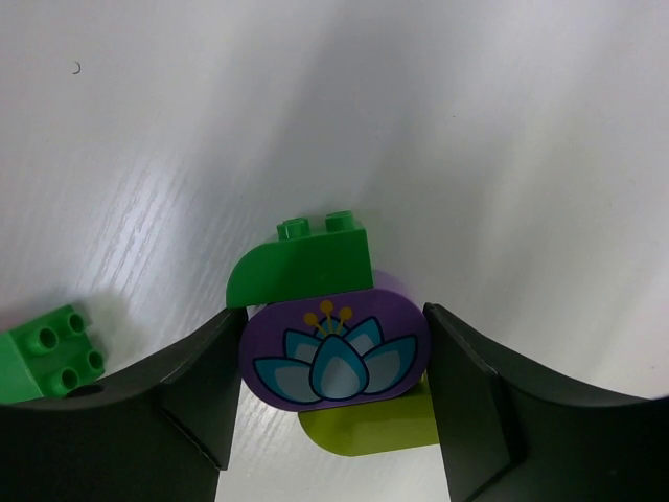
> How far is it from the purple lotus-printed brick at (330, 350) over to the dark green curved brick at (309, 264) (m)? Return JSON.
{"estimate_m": 0.028}
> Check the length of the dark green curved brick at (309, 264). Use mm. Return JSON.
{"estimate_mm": 42}
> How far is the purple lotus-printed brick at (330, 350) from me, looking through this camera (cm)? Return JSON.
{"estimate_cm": 13.0}
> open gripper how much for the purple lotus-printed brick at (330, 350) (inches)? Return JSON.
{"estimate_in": 1.4}
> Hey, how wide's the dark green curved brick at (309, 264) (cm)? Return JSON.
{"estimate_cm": 2.5}
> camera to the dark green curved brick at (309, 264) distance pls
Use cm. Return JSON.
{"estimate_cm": 12.5}
